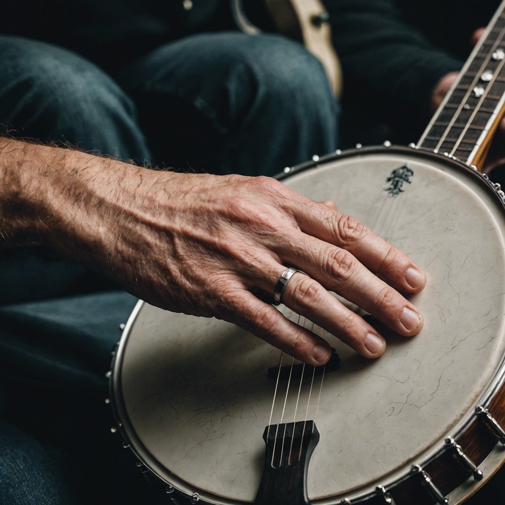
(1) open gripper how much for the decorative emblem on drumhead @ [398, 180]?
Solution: 0.6 inches
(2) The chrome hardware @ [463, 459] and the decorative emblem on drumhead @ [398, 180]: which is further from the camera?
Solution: the decorative emblem on drumhead
